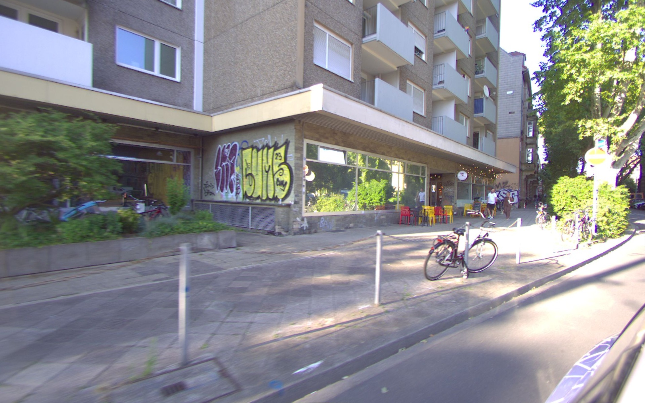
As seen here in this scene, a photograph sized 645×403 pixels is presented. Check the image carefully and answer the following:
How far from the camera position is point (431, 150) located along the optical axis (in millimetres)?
17120

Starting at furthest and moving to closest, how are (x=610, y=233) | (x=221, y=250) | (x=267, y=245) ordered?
(x=610, y=233) → (x=267, y=245) → (x=221, y=250)

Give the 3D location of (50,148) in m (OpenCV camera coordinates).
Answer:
(-4.81, -0.84, 6.00)

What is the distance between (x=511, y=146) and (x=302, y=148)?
126 ft

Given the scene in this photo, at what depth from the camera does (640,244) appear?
35.8 feet

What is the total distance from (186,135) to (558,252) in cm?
1295

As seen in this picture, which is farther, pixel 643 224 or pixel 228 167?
pixel 643 224

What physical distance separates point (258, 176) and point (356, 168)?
3774 mm

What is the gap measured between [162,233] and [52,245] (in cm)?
176

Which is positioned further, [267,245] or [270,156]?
[270,156]

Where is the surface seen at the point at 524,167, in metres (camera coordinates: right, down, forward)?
(25.67, -3.57, 41.49)

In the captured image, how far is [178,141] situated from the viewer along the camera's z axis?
13.2 m

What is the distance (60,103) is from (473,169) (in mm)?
23419

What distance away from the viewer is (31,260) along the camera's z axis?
517cm

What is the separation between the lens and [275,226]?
1017cm

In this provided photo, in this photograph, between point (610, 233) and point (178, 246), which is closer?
point (178, 246)

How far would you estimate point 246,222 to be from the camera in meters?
11.1

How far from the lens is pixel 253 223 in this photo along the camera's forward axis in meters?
10.9

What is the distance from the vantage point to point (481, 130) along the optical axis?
2681 cm

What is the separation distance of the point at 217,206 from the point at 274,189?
2775mm

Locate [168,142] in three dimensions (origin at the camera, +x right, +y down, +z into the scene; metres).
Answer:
(-5.69, -2.00, 12.64)

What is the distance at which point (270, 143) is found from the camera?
11025 mm

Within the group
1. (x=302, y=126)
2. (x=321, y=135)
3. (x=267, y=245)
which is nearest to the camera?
(x=267, y=245)
